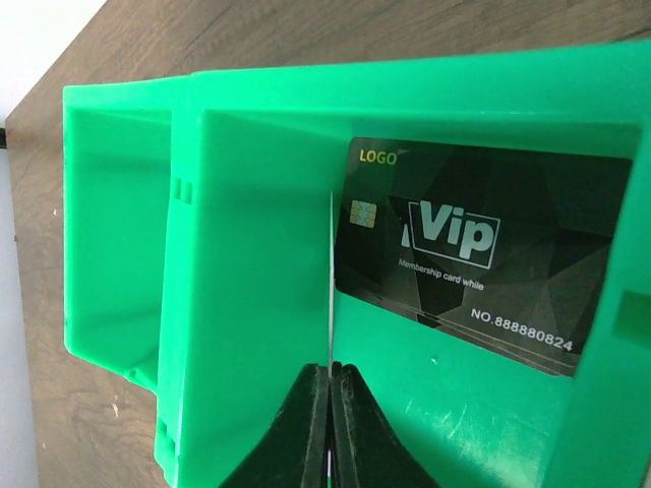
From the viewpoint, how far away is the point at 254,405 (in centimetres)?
15.7

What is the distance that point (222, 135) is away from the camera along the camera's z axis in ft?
0.38

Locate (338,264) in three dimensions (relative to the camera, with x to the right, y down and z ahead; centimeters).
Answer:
(0.6, 0.8, 15.4)

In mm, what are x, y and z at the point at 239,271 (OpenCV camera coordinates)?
(-28, 10, 135)

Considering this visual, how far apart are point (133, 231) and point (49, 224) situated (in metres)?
0.36

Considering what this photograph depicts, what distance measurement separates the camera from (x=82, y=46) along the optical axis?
1.259 feet

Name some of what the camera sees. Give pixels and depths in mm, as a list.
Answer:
- black Vip card (478, 255): 117 mm

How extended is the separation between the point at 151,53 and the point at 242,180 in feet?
0.76

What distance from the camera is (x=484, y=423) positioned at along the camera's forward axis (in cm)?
14.3

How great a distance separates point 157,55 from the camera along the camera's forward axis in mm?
289

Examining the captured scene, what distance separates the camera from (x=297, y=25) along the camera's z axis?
0.20 meters

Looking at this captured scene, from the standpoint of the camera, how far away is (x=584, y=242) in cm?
9.9

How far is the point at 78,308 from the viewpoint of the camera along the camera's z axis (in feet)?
0.70

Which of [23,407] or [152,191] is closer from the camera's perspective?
[152,191]

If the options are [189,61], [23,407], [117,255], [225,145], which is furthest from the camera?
[23,407]

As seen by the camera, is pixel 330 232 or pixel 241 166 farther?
pixel 330 232

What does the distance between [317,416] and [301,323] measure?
96mm

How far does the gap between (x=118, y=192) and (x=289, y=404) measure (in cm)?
18.8
